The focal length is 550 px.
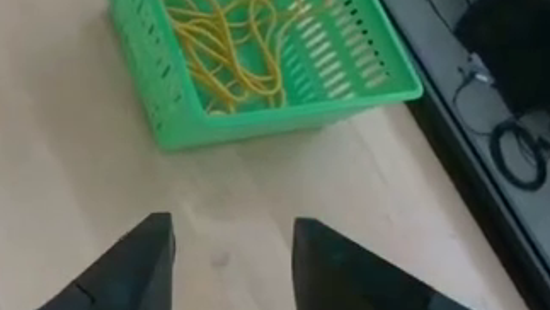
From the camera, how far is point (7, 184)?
213mm

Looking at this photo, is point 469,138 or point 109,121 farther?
point 469,138

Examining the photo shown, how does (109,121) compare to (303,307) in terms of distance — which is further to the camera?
(109,121)

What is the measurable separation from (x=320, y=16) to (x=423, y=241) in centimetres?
15.1

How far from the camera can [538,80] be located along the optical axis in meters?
2.442

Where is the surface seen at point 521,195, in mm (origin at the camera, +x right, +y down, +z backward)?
(914, 149, -2256)

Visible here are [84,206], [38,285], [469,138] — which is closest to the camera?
[38,285]

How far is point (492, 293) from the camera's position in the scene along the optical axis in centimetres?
37.4

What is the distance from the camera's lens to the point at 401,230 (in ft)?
1.138

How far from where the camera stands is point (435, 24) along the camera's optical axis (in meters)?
2.430

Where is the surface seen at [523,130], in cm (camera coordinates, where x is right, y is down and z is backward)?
(101.5, -10.5, -248.2)

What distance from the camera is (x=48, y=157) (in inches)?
8.99

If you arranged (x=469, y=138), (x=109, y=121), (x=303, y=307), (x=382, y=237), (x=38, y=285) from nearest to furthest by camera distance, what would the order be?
(x=303, y=307), (x=38, y=285), (x=109, y=121), (x=382, y=237), (x=469, y=138)

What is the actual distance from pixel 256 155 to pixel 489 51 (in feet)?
8.015

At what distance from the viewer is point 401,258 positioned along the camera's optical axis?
1.105ft

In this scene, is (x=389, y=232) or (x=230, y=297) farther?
(x=389, y=232)

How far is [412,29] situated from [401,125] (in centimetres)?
202.5

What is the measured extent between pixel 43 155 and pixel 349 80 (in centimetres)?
18.6

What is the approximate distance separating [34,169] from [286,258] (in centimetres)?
13.2

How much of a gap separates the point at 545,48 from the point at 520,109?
26.6 centimetres

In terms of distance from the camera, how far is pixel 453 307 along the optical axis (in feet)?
0.245

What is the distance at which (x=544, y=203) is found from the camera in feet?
7.627

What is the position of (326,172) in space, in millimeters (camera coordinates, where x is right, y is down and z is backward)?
(28, 10, -329)
